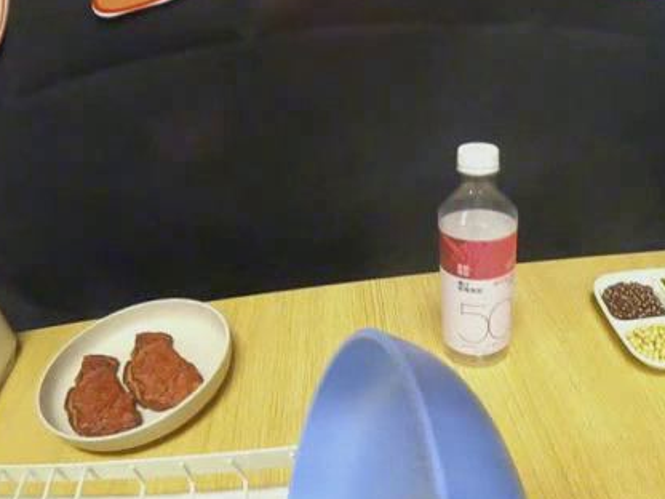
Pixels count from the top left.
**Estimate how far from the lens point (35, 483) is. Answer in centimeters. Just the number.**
32.7

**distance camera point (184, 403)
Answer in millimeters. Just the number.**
366

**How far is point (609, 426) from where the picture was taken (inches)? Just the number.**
12.2

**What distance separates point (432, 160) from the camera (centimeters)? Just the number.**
57.6

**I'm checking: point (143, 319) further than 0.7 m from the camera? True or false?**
false

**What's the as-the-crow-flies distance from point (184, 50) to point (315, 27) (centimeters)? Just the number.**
14.3

